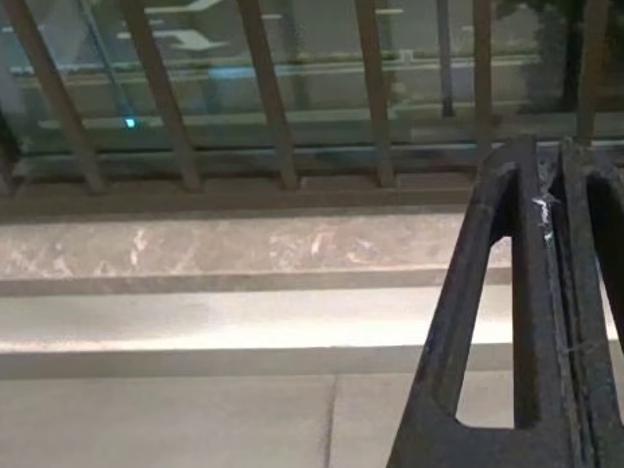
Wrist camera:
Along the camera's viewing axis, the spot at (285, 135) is one hundred nine centimetres out.
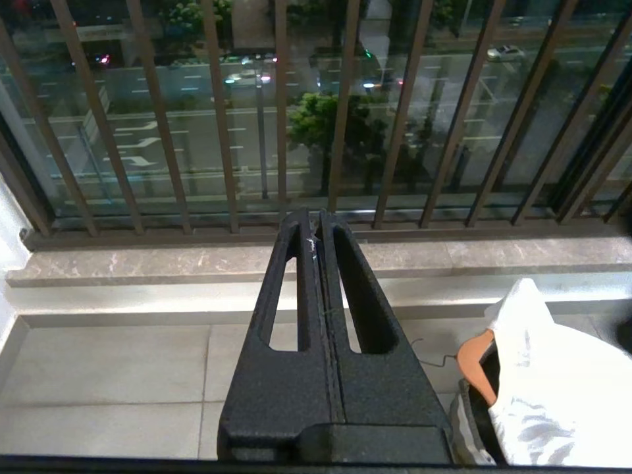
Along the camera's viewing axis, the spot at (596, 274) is one hundred twenty-seven centimetres out.
